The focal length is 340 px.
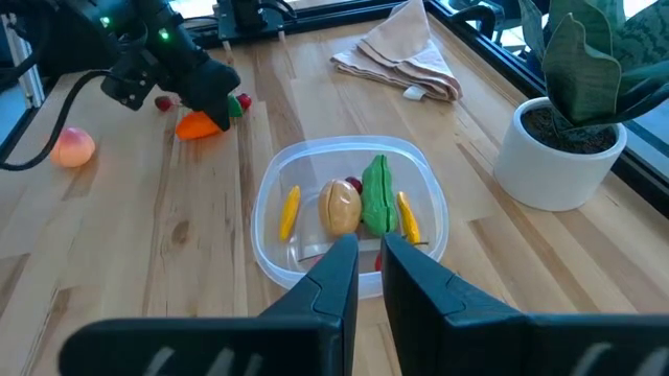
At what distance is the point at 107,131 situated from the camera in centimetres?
51.2

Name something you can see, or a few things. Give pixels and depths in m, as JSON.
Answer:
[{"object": "green pod", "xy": [377, 195], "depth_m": 0.330}, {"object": "carrot", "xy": [199, 126], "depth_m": 0.471}]

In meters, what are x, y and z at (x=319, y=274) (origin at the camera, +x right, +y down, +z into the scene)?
(-0.004, 0.019, 0.075)

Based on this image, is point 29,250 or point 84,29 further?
point 29,250

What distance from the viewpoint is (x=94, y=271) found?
0.34 metres

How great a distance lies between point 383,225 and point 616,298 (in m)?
0.21

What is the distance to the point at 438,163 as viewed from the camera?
422 mm

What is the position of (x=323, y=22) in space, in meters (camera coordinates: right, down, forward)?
(-0.031, -0.360, 0.725)

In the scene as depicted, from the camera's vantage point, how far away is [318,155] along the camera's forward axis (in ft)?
1.36

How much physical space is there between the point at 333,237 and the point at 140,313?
0.19 meters

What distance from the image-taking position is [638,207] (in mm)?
355

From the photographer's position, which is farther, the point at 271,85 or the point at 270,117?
the point at 271,85

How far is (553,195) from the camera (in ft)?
1.13

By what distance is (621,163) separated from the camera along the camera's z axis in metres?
0.38

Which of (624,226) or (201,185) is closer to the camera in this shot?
(624,226)

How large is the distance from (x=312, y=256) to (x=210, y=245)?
0.366 feet

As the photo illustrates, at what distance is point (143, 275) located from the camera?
1.105 ft

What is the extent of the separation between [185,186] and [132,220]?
0.07m
